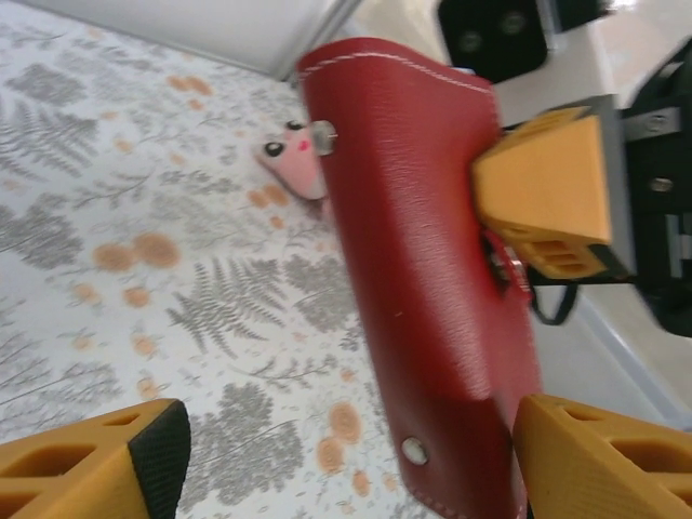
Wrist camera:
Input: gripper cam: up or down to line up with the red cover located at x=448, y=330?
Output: Up
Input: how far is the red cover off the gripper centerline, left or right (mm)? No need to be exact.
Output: 20 millimetres to the right
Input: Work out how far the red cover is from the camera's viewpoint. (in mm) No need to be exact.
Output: 88 millimetres
